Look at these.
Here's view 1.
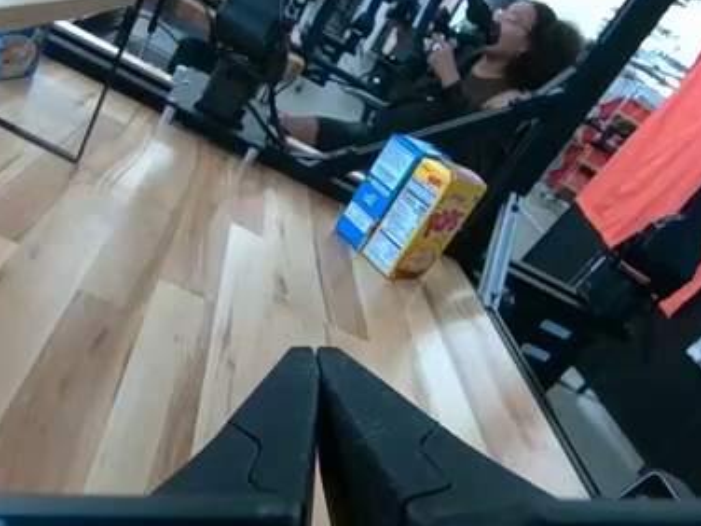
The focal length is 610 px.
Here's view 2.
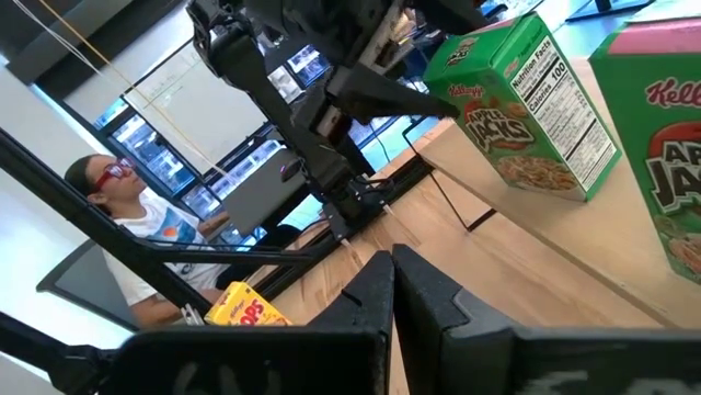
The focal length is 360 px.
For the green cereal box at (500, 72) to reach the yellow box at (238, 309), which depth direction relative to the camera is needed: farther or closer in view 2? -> farther
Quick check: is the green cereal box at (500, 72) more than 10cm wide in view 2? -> no
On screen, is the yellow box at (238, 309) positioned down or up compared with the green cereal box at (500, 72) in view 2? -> down
